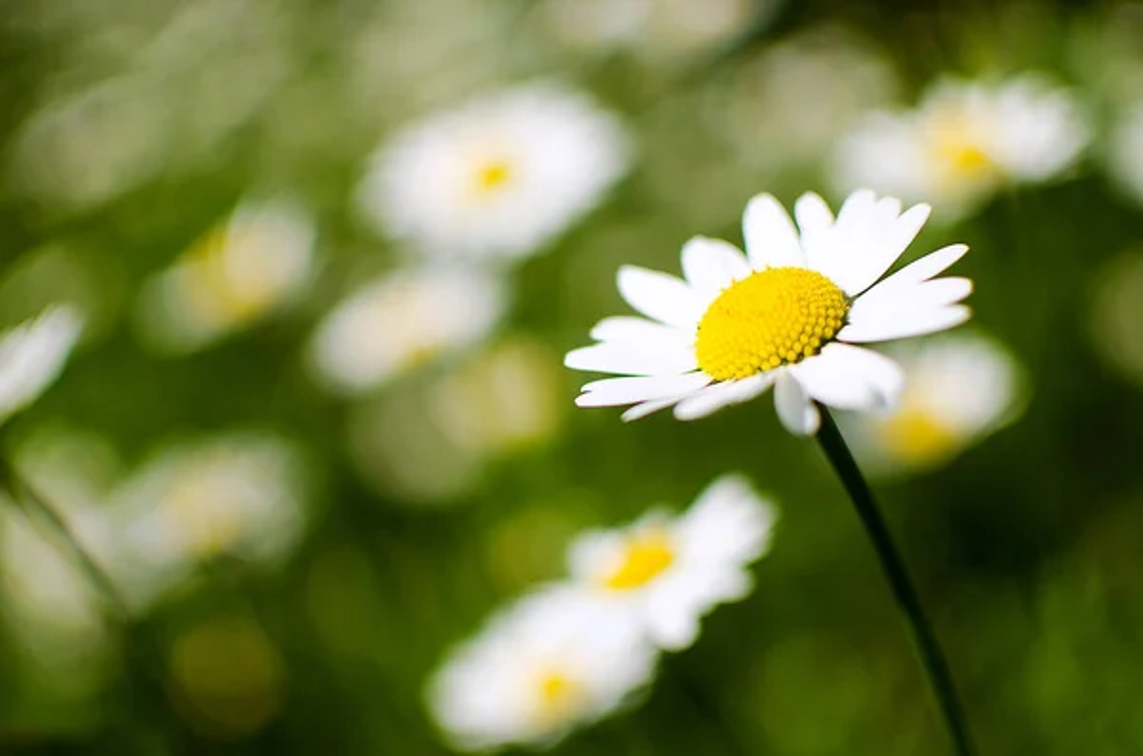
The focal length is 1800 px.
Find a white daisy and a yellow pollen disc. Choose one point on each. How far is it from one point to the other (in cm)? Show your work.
White daisy: at (778, 313), depth ≈ 16.7 cm
Yellow pollen disc: at (768, 322), depth ≈ 16.6 cm
Offset across the image ≈ 0.1 cm
Depth offset = 16.7 − 16.6 = 0.1 cm
Distance = √(offset across the image² + depth offset²) = √(0.1² + 0.1²) = 0.1 cm
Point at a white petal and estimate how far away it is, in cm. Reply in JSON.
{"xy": [639, 389], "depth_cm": 16.3}
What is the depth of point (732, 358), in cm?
16.8
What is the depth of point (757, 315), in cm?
16.7
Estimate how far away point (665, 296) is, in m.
0.19
